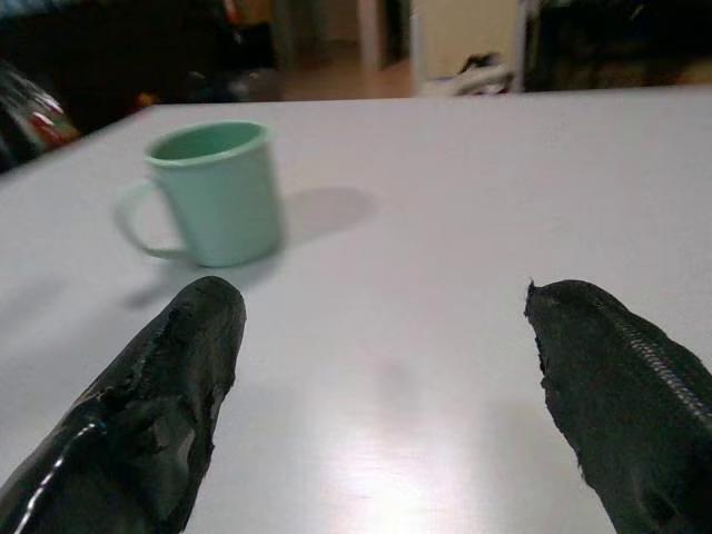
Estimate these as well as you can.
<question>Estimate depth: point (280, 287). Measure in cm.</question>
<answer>29.7 cm.</answer>
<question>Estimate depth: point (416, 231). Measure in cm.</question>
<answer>33.1 cm.</answer>
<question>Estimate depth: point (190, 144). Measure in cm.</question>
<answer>32.0 cm.</answer>
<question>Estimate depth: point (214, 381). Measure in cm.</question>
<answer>8.4 cm.</answer>
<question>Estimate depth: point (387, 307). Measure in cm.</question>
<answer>26.7 cm.</answer>
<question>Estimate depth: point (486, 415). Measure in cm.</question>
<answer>20.2 cm.</answer>
